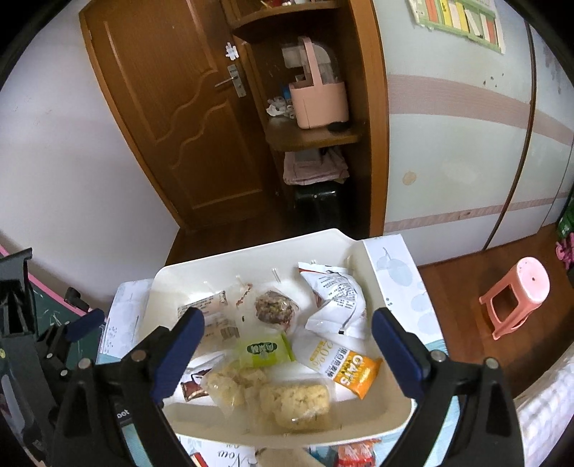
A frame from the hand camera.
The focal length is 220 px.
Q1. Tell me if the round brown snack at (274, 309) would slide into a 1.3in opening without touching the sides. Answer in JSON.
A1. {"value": false}

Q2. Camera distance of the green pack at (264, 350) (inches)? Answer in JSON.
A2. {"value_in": 9.8}

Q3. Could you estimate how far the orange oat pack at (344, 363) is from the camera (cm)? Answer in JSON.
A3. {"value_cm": 22.4}

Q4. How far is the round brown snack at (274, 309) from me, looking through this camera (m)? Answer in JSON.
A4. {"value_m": 0.293}

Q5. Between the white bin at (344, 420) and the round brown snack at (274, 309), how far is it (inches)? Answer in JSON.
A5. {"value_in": 6.9}

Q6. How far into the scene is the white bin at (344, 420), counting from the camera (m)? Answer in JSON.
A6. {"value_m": 0.186}

